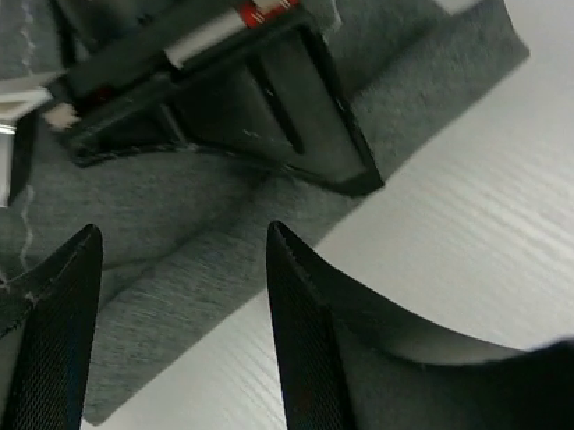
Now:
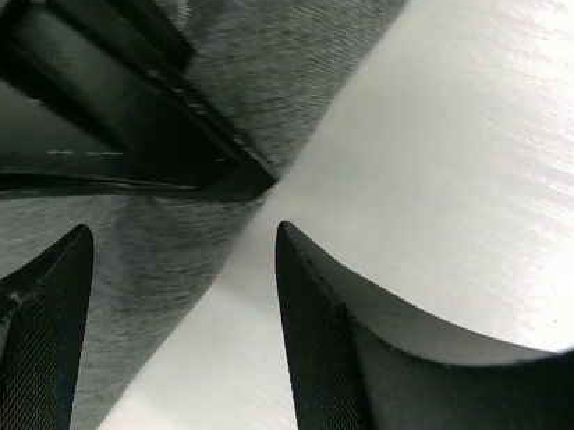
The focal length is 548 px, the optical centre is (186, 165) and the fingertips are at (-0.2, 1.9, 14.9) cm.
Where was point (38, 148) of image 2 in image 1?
[239, 127]
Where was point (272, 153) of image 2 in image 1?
[382, 169]
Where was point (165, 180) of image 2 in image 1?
[312, 170]
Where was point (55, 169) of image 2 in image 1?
[242, 144]
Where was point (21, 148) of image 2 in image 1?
[226, 125]
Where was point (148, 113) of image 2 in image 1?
[322, 124]
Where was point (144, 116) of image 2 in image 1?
[319, 125]
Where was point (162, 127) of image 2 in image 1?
[326, 135]
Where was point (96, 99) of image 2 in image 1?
[296, 106]
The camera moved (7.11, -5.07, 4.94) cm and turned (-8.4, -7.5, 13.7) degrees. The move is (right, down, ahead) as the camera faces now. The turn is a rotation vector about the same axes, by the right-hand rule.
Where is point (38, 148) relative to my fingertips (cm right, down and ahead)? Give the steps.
In image 1: (239, 127)
Lens distortion: small
Corrected for the turn = (239, 127) rotated by (8.4, 7.5, -13.7) degrees = (293, 23)
Disparity in x = 293 − 38 = 255 px
Pixels from centre = 293 − 186 = 107 px
Depth = (focal length × move right − pixels from centre × move ahead) ÷ disparity = (548 × 7.11 − 107 × 4.94) ÷ 255 = (3896.28 − 528.58) ÷ 255 = 3367.7 ÷ 255 = 13.2 cm
Right of the camera = (x − centre x) × depth ÷ focal length = (38 − 186) × 13.2 ÷ 548 = -3.6 cm
Down from the camera = (y − centre y) × depth ÷ focal length = (148 − 165) × 13.2 ÷ 548 = -0.4 cm
From the fingertips = (right, down, depth) − fingertips = (-3.6, -0.4, 13.2) − (-0.2, 1.9, 14.9) = (-3.4, -2.3, -1.7) cm
Between the fingers? no
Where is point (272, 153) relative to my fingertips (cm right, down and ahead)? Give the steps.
In image 1: (382, 169)
Lens distortion: small
Corrected for the turn = (382, 169) rotated by (8.4, 7.5, -13.7) degrees = (456, 27)
Disparity in x = 456 − 272 = 184 px
Pixels from centre = 456 − 186 = 270 px
Depth = (focal length × move right − pixels from centre × move ahead) ÷ disparity = (548 × 7.11 − 270 × 4.94) ÷ 184 = (3896.28 − 1333.8) ÷ 184 = 2562.48 ÷ 184 = 13.9 cm
Right of the camera = (x − centre x) × depth ÷ focal length = (272 − 186) × 13.9 ÷ 548 = 2.2 cm
Down from the camera = (y − centre y) × depth ÷ focal length = (153 − 165) × 13.9 ÷ 548 = -0.3 cm
From the fingertips = (right, down, depth) − fingertips = (2.2, -0.3, 13.9) − (-0.2, 1.9, 14.9) = (2.4, -2.2, -1.0) cm
Between the fingers? no
